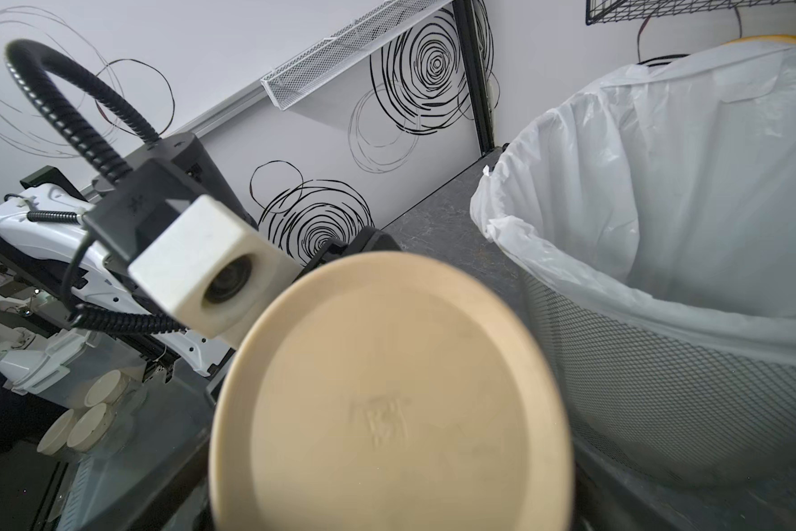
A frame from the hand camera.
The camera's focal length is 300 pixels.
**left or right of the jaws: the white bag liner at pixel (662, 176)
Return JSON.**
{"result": "right"}

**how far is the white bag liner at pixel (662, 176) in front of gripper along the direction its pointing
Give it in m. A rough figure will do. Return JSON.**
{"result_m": 0.24}

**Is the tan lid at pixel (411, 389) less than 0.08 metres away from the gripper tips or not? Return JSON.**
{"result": true}

